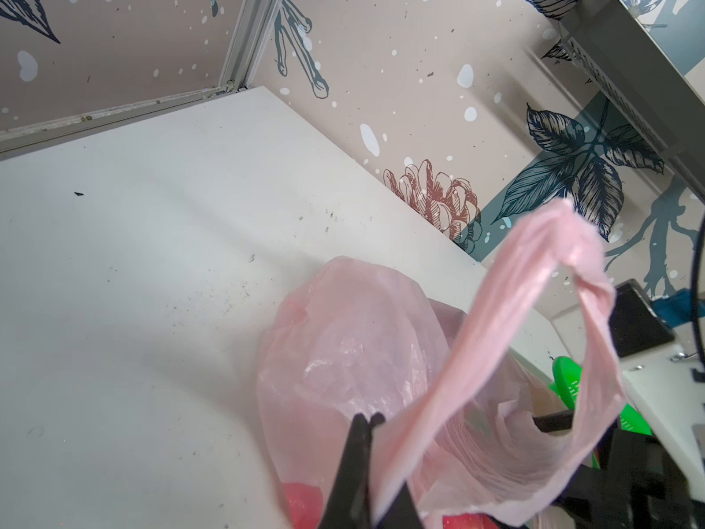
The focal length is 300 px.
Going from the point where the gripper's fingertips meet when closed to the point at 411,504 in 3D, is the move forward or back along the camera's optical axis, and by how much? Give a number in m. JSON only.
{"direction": "back", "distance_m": 0.033}

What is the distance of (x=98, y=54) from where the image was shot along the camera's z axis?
0.34m

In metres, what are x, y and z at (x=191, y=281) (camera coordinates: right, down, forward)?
(-0.142, 0.014, 0.269)

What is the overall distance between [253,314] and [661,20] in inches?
27.73

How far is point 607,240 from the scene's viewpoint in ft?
2.03

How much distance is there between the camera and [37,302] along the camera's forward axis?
7.97 inches

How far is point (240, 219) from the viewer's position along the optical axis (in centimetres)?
34.5

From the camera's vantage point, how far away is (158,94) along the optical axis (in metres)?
0.46

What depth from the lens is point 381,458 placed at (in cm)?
7.5

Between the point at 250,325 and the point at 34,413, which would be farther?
the point at 250,325

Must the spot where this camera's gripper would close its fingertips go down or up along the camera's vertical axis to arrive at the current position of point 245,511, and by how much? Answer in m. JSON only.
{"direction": "down", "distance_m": 0.100}

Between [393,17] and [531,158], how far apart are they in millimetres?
354

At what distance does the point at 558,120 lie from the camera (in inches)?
20.69

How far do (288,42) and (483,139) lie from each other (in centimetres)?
40.5

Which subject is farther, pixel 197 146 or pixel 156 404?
pixel 197 146

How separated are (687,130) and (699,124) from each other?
0.035ft

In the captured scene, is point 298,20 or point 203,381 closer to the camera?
point 203,381

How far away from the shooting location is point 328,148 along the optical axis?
58.4 cm

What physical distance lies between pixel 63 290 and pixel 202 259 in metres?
0.10

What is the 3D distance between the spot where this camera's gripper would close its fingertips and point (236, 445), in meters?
0.16

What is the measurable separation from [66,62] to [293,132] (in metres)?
0.29

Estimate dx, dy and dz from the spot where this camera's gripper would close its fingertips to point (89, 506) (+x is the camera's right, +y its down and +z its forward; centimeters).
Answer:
(-14.2, 7.0, 6.9)

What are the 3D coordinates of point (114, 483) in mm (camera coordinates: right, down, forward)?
(-133, 115, 174)

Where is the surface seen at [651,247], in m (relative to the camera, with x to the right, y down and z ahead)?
(0.640, -0.034, 0.605)

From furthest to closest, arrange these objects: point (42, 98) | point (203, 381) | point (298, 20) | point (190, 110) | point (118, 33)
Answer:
point (298, 20) → point (190, 110) → point (118, 33) → point (42, 98) → point (203, 381)

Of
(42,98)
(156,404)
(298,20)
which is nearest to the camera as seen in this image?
(156,404)

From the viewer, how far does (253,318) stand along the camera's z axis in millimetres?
282
